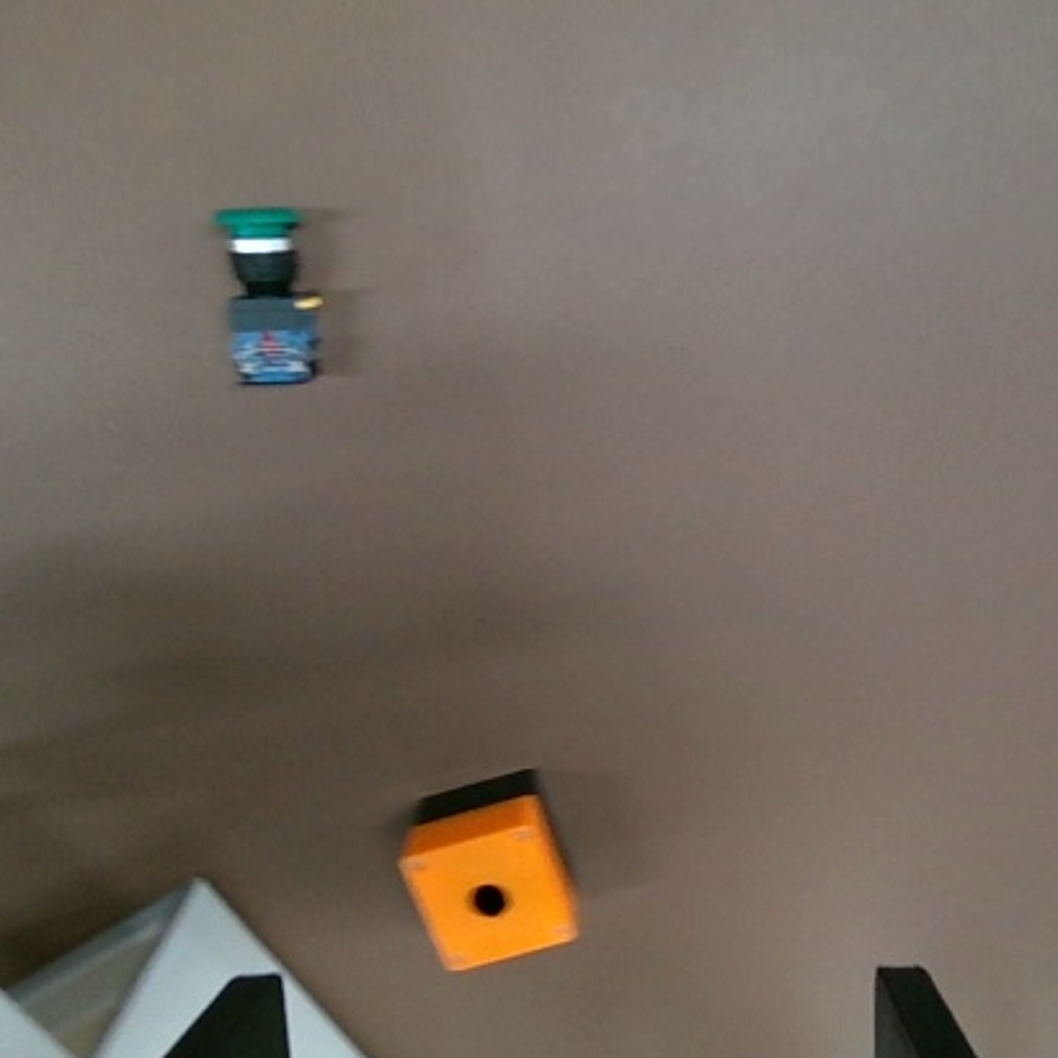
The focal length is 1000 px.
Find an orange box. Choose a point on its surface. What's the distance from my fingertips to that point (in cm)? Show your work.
Where the fingertips would meet: at (583, 986), depth ≈ 16.4 cm
Orange box: at (483, 870), depth ≈ 52.7 cm
Forward = object depth − fingertip depth = 52.7 − 16.4 = 36.3 cm
Right of the fingertips ≈ -7.6 cm
Down from the fingertips ≈ 7.1 cm
Distance = √(forward² + right² + down²) = √(36.3² + (-7.6)² + 7.1²) = 37.8 cm
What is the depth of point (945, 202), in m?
0.48
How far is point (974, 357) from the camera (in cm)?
50.8
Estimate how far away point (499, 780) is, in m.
0.58
